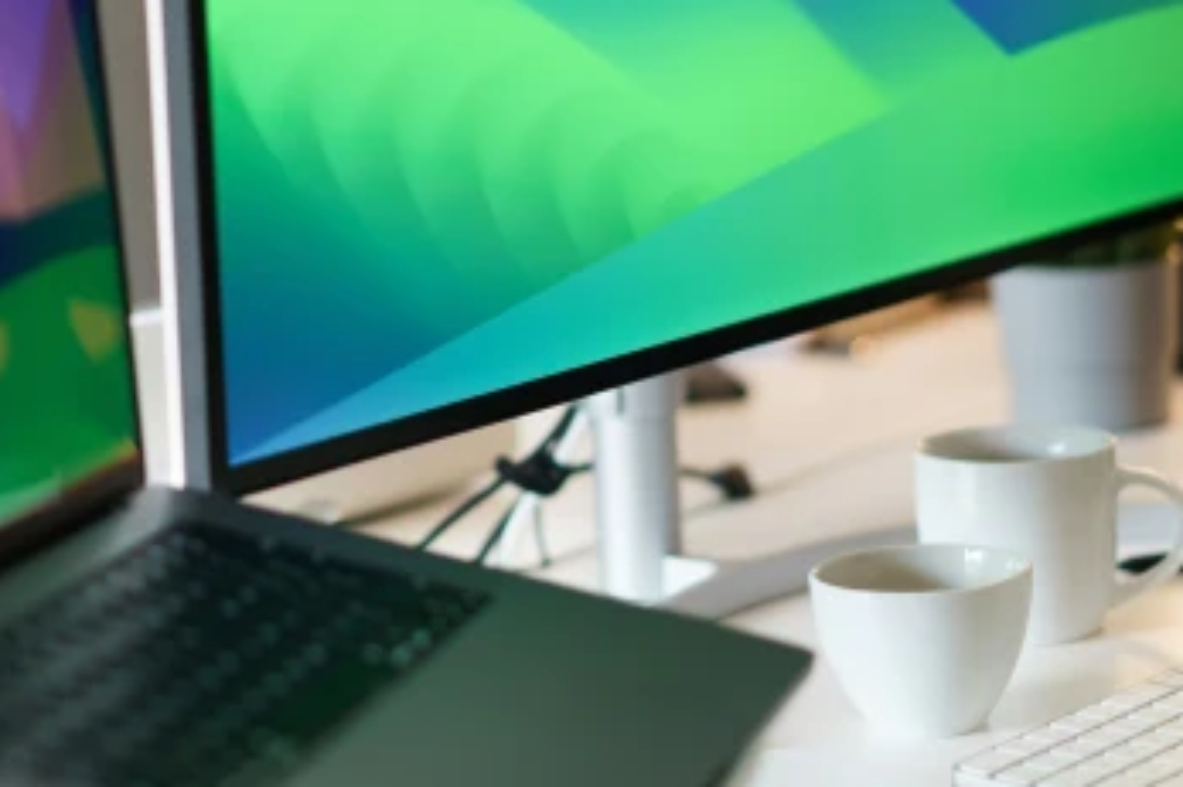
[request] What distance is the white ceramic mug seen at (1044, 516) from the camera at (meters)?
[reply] That's 1.95 metres.
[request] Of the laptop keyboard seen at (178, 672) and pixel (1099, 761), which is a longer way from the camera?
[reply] Probably pixel (1099, 761).
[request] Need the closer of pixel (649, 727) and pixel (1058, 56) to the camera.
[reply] That would be pixel (649, 727).
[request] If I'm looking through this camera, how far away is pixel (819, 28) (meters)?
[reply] Estimated at 1.99 metres.
